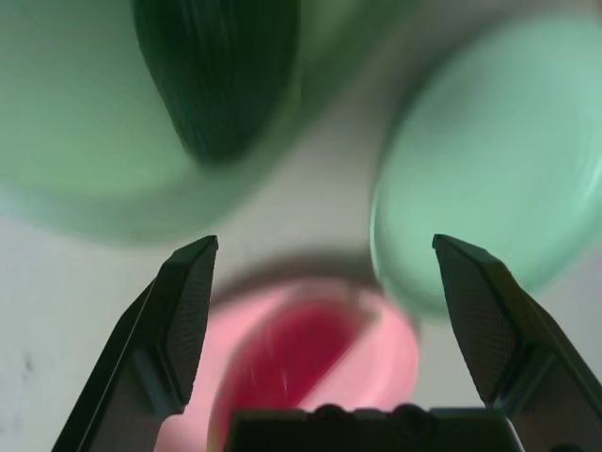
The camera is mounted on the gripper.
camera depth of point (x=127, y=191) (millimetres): 175
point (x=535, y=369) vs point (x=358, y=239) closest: point (x=535, y=369)
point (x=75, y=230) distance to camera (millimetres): 178
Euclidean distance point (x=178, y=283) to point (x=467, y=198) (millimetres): 185
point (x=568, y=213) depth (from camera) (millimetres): 248
